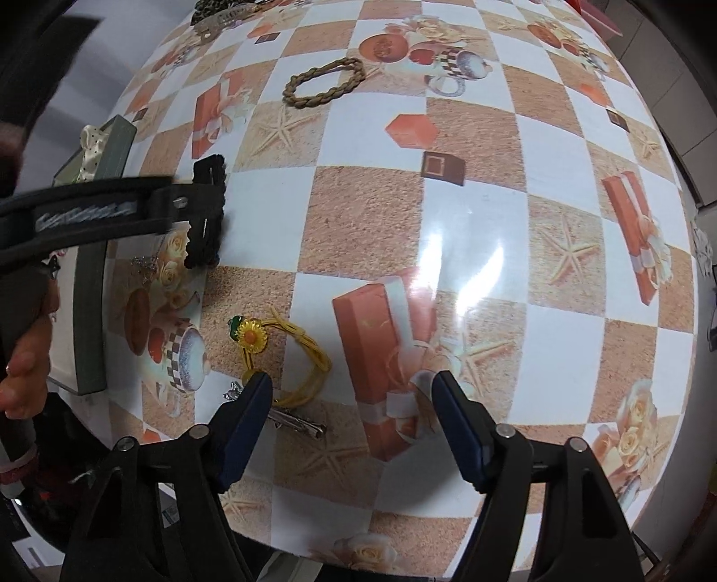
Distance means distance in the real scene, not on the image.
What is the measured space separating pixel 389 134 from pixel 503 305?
12.0cm

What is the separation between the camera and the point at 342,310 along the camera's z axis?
0.143m

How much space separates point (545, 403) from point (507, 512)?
0.107 meters

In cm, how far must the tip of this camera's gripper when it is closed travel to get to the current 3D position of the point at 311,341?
3.0

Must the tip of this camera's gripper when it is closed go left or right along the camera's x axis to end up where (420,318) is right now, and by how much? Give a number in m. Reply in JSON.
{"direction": "right", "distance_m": 0.034}

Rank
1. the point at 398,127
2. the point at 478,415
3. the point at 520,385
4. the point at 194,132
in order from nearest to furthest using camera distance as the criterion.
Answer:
the point at 478,415, the point at 520,385, the point at 398,127, the point at 194,132

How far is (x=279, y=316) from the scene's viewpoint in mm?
148

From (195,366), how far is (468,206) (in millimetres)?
193

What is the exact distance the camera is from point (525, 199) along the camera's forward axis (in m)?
0.128

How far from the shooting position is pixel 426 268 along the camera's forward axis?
13.7 cm

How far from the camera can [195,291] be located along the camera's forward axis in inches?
6.32

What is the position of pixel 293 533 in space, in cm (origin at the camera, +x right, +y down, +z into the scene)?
(-4.0, 15.7, 13.8)

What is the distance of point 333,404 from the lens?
141mm

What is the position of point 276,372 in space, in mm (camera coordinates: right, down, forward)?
(-42, 38, 147)

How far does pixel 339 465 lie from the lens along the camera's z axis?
13.7 centimetres

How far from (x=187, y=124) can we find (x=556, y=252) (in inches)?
11.98

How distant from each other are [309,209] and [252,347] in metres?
0.084

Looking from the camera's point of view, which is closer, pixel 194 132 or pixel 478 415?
pixel 478 415

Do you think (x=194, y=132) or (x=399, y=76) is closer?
(x=399, y=76)

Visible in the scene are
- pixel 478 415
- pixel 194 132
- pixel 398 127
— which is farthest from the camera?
pixel 194 132

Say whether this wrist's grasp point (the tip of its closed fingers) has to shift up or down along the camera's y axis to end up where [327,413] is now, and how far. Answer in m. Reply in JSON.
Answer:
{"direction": "down", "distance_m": 0.022}

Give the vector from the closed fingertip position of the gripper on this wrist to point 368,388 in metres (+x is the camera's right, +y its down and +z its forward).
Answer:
(0.008, 0.007, 0.009)

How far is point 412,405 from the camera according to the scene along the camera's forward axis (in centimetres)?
13.3

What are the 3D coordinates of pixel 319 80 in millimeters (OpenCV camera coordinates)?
(-24, -171, 156)

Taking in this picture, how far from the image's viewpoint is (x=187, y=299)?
0.161 metres

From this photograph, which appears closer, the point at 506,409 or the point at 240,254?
the point at 506,409

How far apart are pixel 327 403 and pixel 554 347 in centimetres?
13.0
